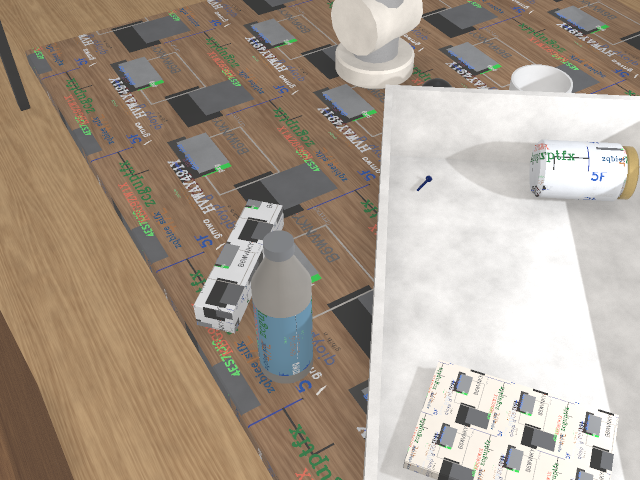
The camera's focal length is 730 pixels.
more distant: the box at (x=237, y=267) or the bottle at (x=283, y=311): the box
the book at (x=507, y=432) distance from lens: 75.4 cm
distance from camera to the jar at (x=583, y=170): 96.8 cm
